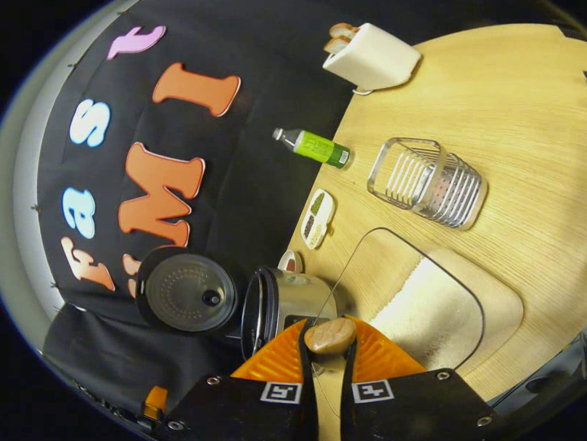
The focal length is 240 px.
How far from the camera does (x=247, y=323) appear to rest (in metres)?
0.44

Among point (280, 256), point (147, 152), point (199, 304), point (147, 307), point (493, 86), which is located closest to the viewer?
point (493, 86)

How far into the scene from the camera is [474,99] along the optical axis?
20.8cm

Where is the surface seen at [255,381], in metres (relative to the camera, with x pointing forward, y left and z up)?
(0.070, 0.018, -0.071)

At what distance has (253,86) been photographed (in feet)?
2.13

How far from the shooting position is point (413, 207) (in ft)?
0.61

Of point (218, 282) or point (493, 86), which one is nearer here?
point (493, 86)

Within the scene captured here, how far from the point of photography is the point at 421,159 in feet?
0.82

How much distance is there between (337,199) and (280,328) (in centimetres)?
40.2

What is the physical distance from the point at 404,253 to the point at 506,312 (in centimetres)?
18.1

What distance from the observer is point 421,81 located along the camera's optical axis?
0.33 meters

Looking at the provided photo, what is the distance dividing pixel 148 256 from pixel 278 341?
0.41m

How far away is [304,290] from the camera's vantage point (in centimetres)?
34.9

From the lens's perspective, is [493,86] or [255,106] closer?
[493,86]

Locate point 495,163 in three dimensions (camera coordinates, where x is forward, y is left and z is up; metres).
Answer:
(0.179, -0.225, 0.073)

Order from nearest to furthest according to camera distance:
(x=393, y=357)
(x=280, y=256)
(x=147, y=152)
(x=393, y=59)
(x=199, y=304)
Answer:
(x=393, y=357)
(x=393, y=59)
(x=199, y=304)
(x=147, y=152)
(x=280, y=256)

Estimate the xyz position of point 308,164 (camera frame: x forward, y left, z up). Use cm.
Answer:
(78.9, -4.8, 22.1)

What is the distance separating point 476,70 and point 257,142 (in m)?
0.67

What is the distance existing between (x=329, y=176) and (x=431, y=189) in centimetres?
54.8

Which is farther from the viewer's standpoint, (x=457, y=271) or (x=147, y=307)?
(x=147, y=307)

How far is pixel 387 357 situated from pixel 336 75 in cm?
88.2

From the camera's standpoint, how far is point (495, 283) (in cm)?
14.8

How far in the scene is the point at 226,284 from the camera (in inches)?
19.54
